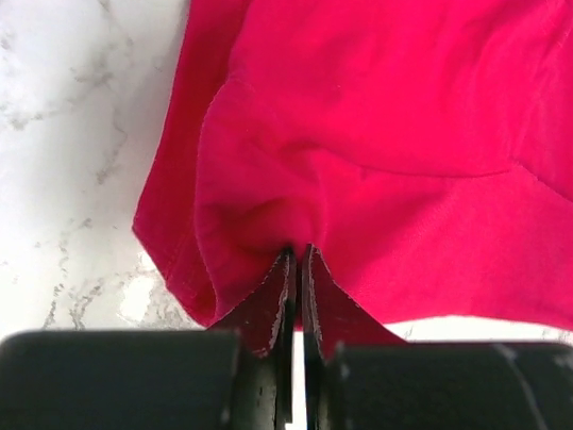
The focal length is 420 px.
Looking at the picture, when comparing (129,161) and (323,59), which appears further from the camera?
(323,59)

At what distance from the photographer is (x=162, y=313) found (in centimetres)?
19.1

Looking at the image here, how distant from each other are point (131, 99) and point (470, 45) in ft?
0.58

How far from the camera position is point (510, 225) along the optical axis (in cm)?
29.7

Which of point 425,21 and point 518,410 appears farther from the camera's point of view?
point 425,21

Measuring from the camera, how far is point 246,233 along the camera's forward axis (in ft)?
0.54

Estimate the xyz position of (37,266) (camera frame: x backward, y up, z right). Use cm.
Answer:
(-15.8, -1.9, -9.2)

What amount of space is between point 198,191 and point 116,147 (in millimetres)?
34

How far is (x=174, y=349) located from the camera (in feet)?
0.11

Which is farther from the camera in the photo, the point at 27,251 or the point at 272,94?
the point at 272,94

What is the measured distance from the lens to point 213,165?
163mm

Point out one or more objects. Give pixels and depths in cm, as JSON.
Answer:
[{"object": "cloth", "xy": [383, 139], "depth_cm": 21.5}]

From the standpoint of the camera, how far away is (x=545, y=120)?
0.919 feet

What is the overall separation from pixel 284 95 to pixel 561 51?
204 mm

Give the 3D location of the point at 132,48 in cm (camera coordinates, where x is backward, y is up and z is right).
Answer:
(-14.7, 5.9, -5.4)

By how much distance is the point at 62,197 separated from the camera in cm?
15.4

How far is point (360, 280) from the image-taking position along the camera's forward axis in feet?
0.77

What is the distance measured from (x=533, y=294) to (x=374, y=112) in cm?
24.5
